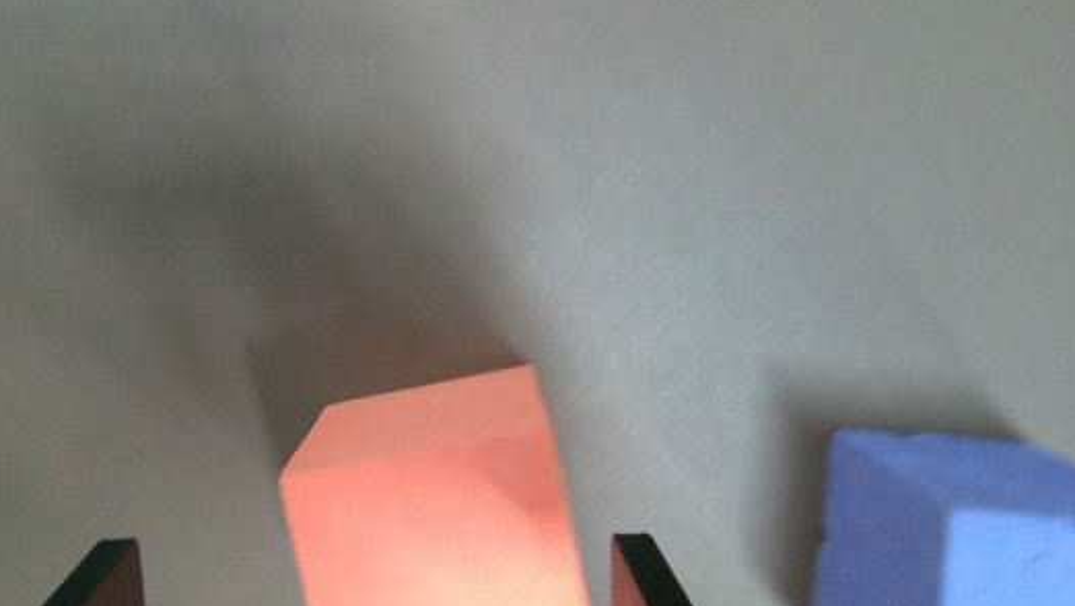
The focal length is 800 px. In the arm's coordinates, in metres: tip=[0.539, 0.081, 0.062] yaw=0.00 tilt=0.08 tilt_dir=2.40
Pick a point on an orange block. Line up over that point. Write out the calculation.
Orange block: pixel (423, 495)
Where the gripper would land: (384, 526)
Offset right in the picture ≈ 0.009 m
Offset up in the picture ≈ 0.007 m
Picture right, in the arm's axes = (cos(yaw), sin(yaw)) = (cos(0.00), sin(0.00)) = (1.000, 0.000)
Picture up, in the arm's axes = (-sin(yaw), cos(yaw)) = (0.000, 1.000)
Move = offset right * picture right + offset up * picture up = 0.009 * (1.000, 0.000) + 0.007 * (0.000, 1.000) = (0.009, 0.007) m
Goal = tip + move = (0.539, 0.081) + (0.009, 0.007) = (0.548, 0.088) m
Distance to move = sqrt(0.009^2 + 0.007^2) = 0.011 m
Lined up before the move (within 0.02 m)? 0.011 < 0.02, so yes
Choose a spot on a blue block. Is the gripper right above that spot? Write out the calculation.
Blue block: pixel (950, 574)
Where the gripper would land: (384, 526)
Offset right in the picture ≈ 0.125 m
Offset up in the picture ≈ -0.013 m
Picture right, in the arm's axes = (cos(yaw), sin(yaw)) = (cos(0.00), sin(0.00)) = (1.000, 0.000)
Picture up, in the arm's axes = (-sin(yaw), cos(yaw)) = (0.000, 1.000)
Move = offset right * picture right + offset up * picture up = 0.125 * (1.000, 0.000) + (-0.013) * (0.000, 1.000) = (0.125, -0.013) m
Goal = tip + move = (0.539, 0.081) + (0.125, -0.013) = (0.664, 0.068) m
Distance to move = sqrt(0.125^2 + (-0.013)^2) = 0.126 m
Lined up (within 0.02 m)? 0.126 >= 0.02, so no
